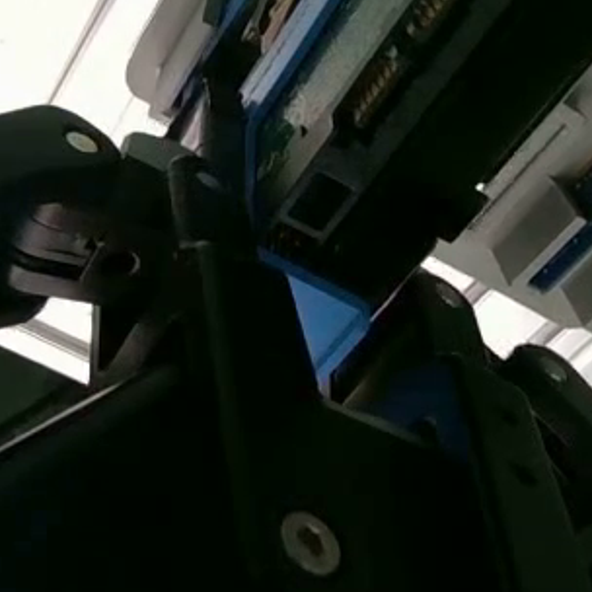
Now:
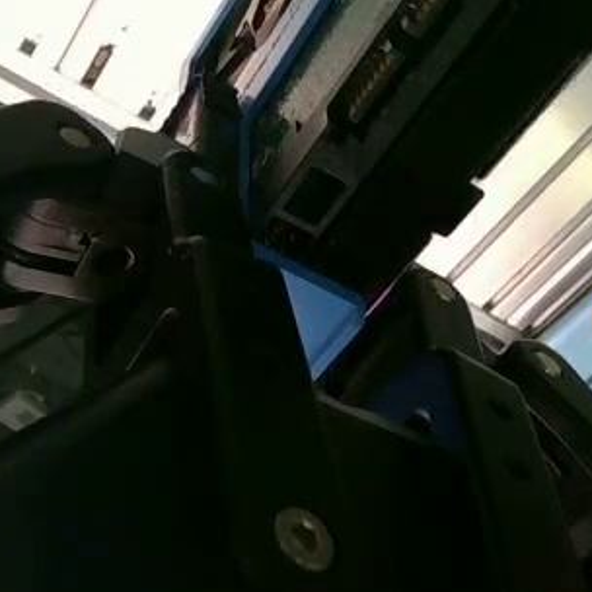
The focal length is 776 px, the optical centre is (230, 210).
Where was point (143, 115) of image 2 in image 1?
hidden
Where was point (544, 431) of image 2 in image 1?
on the gripper
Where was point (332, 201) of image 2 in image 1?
moved
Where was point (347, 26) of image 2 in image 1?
moved
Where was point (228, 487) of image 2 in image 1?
on the gripper
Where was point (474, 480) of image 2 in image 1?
on the gripper
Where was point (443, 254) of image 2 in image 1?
hidden
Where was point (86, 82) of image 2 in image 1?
hidden
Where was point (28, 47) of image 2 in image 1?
out of view
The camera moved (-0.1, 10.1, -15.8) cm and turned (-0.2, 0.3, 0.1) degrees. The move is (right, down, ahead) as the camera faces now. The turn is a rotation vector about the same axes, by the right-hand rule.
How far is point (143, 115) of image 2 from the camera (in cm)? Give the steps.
Same point in image 1: hidden, so can't triangulate
Estimated depth: about 48.1 cm
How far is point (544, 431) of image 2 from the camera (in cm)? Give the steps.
Same point in image 1: it moves with the camera, so can't triangulate
Estimated depth: about 10.9 cm
